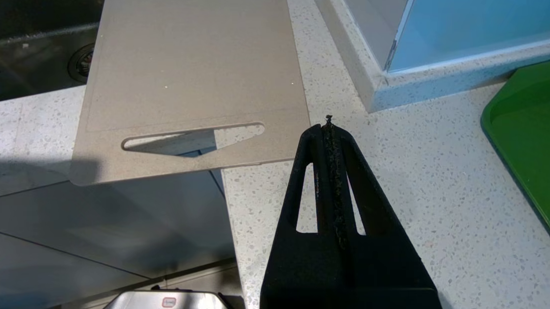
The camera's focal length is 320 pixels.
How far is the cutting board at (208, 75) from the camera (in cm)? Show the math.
Real size ≈ 25.8 cm
Opposite edges: (89, 75), (300, 75)
Size in pixels = 300 - 89 = 211 px
Distance = focal length · real size / size in pixels = 320 · 25.8 / 211 = 39.1 cm
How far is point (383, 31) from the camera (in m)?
0.314
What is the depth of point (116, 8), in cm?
44.1
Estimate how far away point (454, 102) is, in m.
0.375
